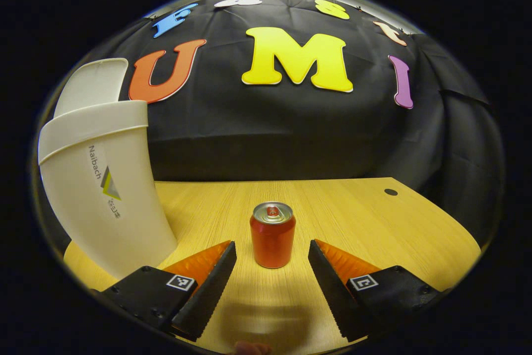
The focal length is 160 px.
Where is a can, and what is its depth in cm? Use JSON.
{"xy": [272, 236], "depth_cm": 17.5}
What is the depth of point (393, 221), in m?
0.306
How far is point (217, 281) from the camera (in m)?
0.083
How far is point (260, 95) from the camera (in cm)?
38.7
